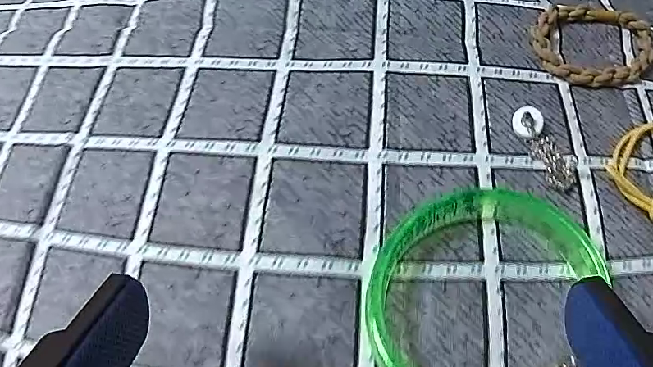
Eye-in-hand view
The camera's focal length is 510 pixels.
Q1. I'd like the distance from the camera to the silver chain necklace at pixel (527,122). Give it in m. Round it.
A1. Roughly 0.19 meters from the viewpoint.

